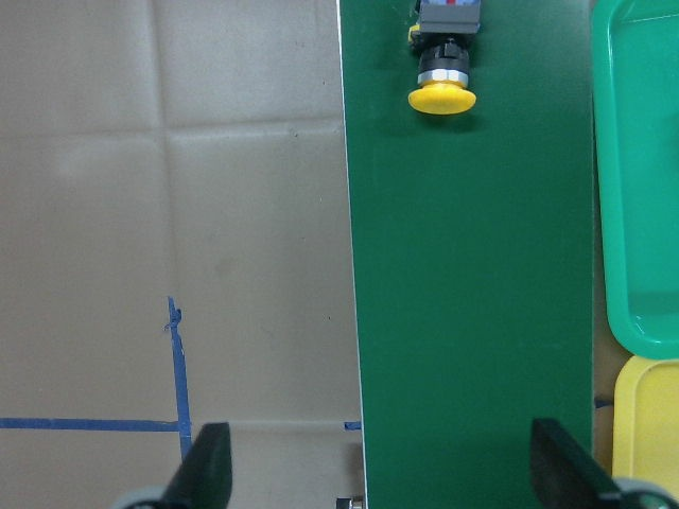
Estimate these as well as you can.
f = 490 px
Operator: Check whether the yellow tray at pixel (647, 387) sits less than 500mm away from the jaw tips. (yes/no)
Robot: yes
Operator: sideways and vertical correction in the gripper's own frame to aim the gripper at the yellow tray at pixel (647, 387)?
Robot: 220mm right; 63mm down
